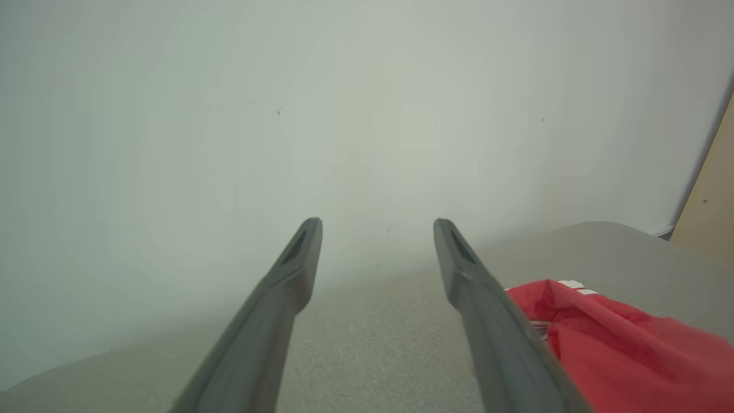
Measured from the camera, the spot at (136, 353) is 12 inches away.
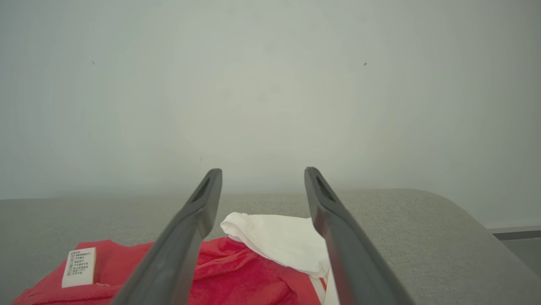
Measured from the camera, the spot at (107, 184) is 22 inches away.
